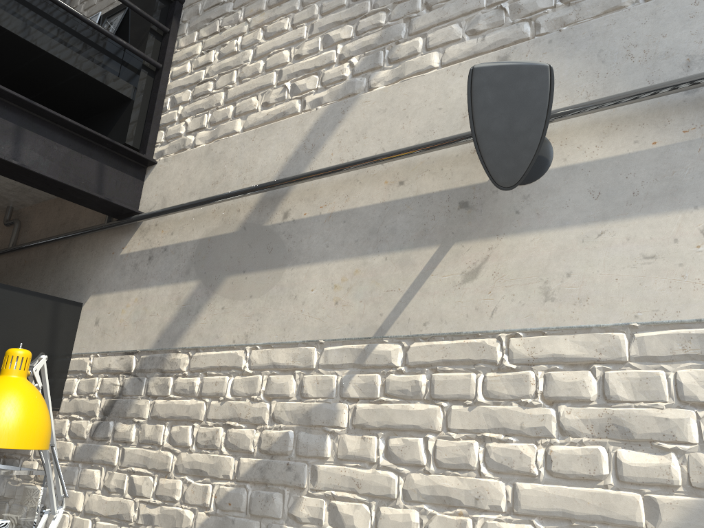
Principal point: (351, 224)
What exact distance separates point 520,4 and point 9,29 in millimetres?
1743

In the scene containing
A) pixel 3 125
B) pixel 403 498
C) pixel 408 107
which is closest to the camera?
pixel 403 498

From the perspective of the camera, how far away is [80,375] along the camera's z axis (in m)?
2.33

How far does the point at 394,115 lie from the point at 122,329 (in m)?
1.29

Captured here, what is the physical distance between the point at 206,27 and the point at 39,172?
0.97 metres

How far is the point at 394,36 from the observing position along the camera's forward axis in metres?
1.93

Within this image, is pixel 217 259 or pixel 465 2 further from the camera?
pixel 217 259

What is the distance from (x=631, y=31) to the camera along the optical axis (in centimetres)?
147

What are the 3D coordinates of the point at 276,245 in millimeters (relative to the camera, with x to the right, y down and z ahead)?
(-239, 68, 1933)

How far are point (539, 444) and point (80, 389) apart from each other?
174 centimetres

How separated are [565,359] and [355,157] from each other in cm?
86

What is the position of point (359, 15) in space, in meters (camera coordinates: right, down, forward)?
(0.03, -0.71, 2.06)

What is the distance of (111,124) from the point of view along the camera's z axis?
2.58 meters

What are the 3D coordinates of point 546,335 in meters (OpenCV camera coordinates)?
(0.43, 0.25, 1.36)

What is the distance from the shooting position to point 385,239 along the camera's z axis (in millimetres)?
1694

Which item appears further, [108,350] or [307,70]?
[108,350]

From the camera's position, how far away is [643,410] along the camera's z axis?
47.2 inches

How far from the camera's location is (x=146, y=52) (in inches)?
103

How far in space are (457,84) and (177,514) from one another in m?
1.51

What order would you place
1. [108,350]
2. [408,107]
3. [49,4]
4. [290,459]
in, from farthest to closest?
[49,4] → [108,350] → [408,107] → [290,459]

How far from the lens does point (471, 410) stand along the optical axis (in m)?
1.40

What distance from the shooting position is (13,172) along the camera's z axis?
6.81 ft

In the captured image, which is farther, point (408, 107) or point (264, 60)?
point (264, 60)
